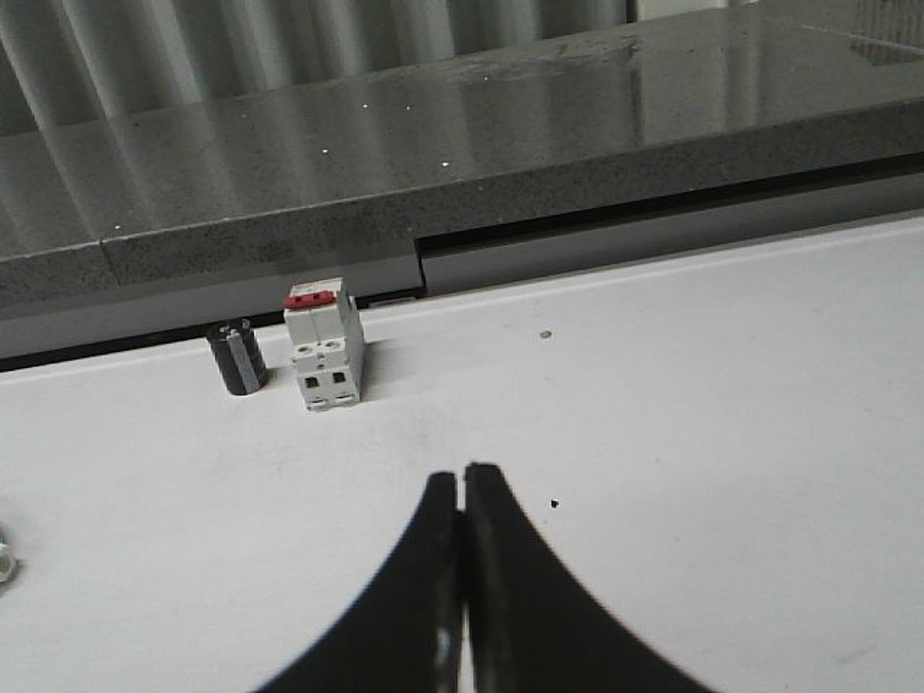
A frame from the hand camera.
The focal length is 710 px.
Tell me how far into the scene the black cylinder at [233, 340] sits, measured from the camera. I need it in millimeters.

about 480 mm

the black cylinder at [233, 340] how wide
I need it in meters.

about 0.028 m

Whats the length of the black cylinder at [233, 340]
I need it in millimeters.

about 52 mm

